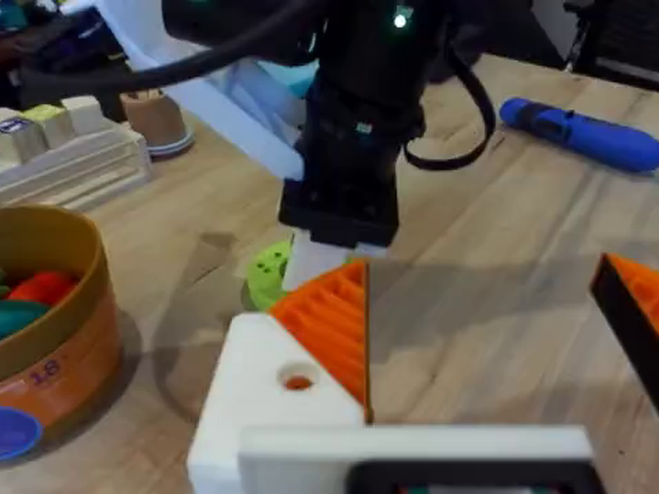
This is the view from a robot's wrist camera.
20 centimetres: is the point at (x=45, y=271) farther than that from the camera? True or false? True
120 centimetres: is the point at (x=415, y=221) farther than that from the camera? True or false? False
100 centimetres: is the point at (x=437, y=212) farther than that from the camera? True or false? False
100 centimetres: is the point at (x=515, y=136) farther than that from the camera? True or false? False
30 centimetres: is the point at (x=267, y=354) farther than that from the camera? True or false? False
